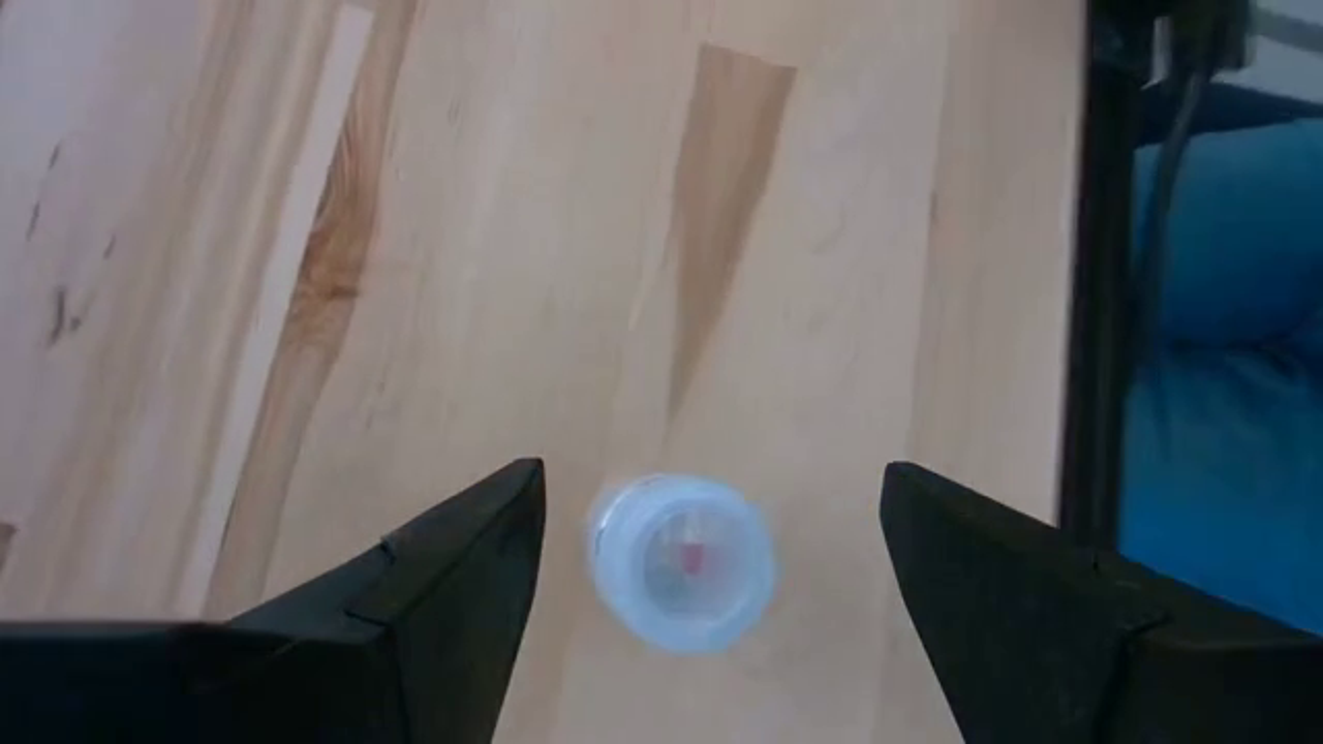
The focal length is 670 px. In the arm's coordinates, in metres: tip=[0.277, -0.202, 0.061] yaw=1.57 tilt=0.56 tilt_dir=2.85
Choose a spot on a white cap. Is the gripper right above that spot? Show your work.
White cap: at (683, 561)
Going straight down, the gripper lands at: (650, 498)
Gap right in the picture ~ 0.009 m
Gap up in the picture ~ -0.017 m
Picture right, in the arm's axes = (cos(yaw), sin(yaw)) = (cos(1.57), sin(1.57)) = (0.001, 1.000)
Picture up, in the arm's axes = (-sin(yaw), cos(yaw)) = (-1.000, 0.001)
Move = gap right * picture right + gap up * picture up = 0.009 * (0.001, 1.000) + (-0.017) * (-1.000, 0.001) = (0.017, 0.009) m
Target = tip + move = (0.277, -0.202) + (0.017, 0.009) = (0.294, -0.193) m
Distance to move = sqrt(0.017**2 + 0.009**2) = 0.019 m
Lined up (within 0.02 m)? 0.019 < 0.02, so yes
